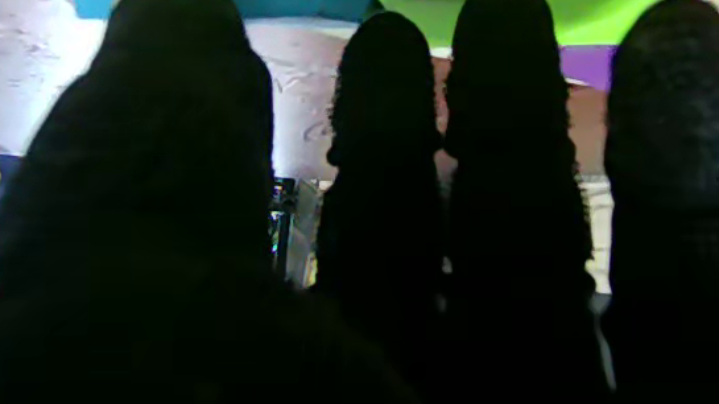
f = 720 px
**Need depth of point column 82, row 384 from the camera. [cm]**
5.8 centimeters.

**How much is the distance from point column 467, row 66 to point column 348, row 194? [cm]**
3.0 centimeters.

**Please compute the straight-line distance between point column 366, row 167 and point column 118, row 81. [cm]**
5.2 centimeters.

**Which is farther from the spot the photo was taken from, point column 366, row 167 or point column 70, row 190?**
Point column 366, row 167.

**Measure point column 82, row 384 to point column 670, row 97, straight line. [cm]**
7.5 centimeters.

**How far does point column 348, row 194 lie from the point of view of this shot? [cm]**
12.4 centimeters.

